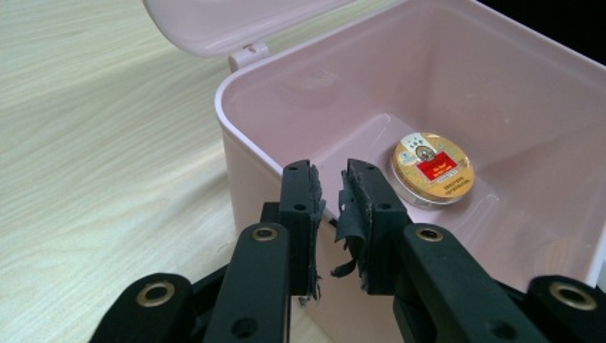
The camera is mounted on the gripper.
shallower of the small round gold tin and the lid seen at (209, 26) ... The lid
